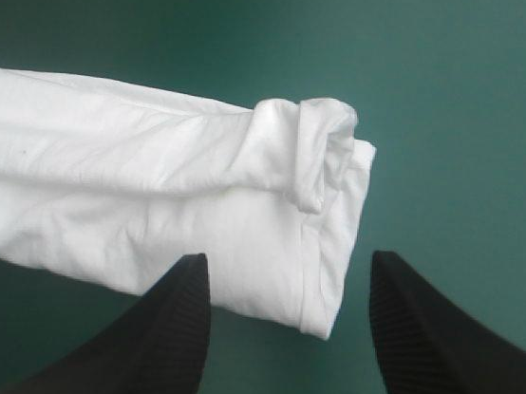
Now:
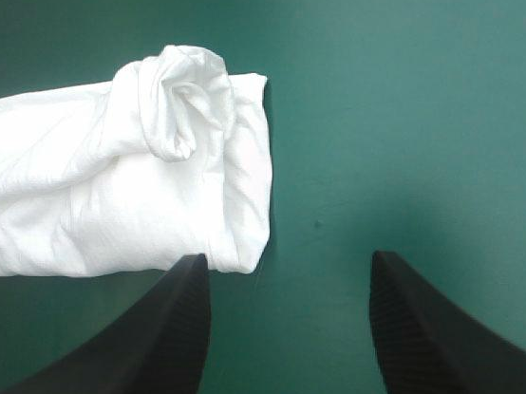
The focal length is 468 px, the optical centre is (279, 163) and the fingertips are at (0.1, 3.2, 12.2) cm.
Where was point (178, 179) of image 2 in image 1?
[284, 226]
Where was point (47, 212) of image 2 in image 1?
[111, 214]
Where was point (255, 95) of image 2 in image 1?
[366, 163]
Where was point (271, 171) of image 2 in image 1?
[353, 240]
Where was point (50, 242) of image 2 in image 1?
[104, 247]
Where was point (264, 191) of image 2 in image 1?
[344, 258]
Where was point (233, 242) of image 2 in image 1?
[323, 305]
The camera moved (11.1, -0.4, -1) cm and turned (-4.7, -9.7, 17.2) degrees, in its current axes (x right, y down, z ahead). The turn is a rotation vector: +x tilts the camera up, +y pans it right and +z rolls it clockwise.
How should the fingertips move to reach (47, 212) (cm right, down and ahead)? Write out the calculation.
Match in image 1: (111, 214)
Lens distortion: small
Corrected for the turn = (111, 214) rotated by (4.7, 9.7, -17.2) degrees = (212, 208)
Disparity in x = 212 - 47 = 165 px
Pixels from centre = 212 - 279 = -67 px
Depth = (focal length * move right - pixels from centre * move ahead) / disparity = (468 * 11.1 - (-67) * (-1)) / 165 = (5194.8 - 67) / 165 = 5127.8 / 165 = 31.1 cm
Right of the camera ~ -15.2 cm
Down from the camera ~ 3.2 cm
Offset = (right, down, depth) - fingertips = (-15.2, 3.2, 31.1) - (0.1, 3.2, 12.2) = (-15.3, 0.0, 18.9) cm
Is that point where the fingertips would close? no
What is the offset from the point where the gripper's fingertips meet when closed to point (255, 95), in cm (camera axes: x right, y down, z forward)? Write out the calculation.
Match in image 1: (366, 163)
Lens distortion: small
Corrected for the turn = (366, 163) rotated by (4.7, 9.7, -17.2) degrees = (441, 85)
Disparity in x = 441 - 255 = 186 px
Pixels from centre = 441 - 279 = 162 px
Depth = (focal length * move right - pixels from centre * move ahead) / disparity = (468 * 11.1 - 162 * (-1)) / 186 = (5194.8 - (-162)) / 186 = 5356.8 / 186 = 28.8 cm
Right of the camera = (x - centre x) * depth / focal length = (255 - 279) * 28.8 / 468 = -1.5 cm
Down from the camera = (y - centre y) * depth / focal length = (95 - 163) * 28.8 / 468 = -4.2 cm
Offset = (right, down, depth) - fingertips = (-1.5, -4.2, 28.8) - (0.1, 3.2, 12.2) = (-1.6, -7.4, 16.6) cm
Is that point where the fingertips would close? no
